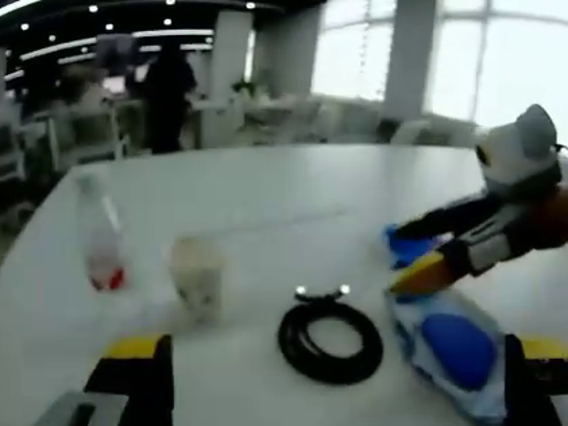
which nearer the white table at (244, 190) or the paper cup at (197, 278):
The paper cup.
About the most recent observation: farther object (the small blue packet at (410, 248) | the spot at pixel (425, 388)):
The small blue packet at (410, 248).
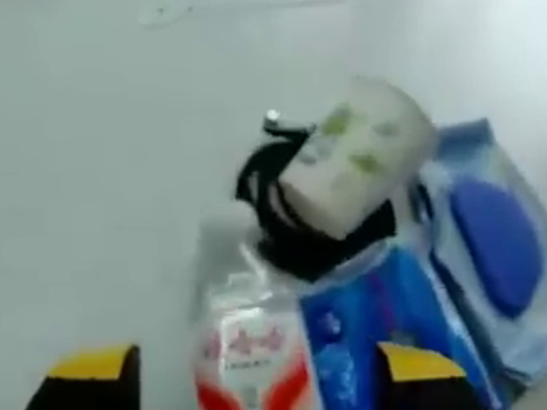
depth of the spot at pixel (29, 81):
0.282 meters.
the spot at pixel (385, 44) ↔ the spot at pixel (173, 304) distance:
0.361 meters.
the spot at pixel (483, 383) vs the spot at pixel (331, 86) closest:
The spot at pixel (483, 383).
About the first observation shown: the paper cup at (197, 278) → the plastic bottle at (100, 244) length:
0.102 meters.
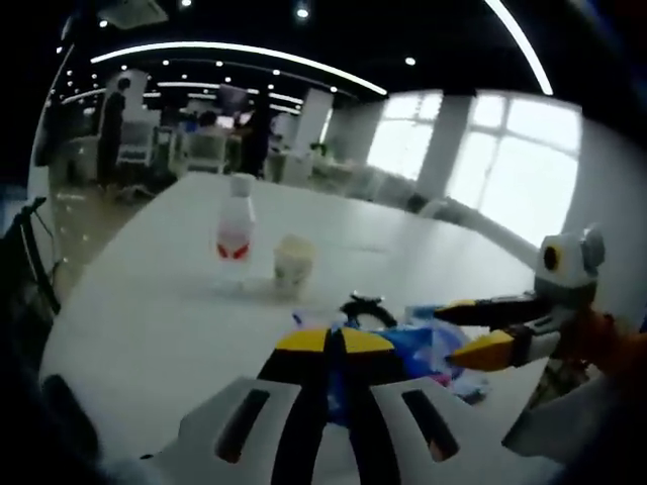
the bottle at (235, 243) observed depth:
0.267 meters.
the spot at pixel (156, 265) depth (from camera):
0.277 meters.
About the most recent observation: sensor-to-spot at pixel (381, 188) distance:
2.553 meters.
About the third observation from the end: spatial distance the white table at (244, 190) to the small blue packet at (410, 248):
0.391 meters.
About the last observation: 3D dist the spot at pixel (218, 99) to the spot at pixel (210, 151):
1.081 meters.
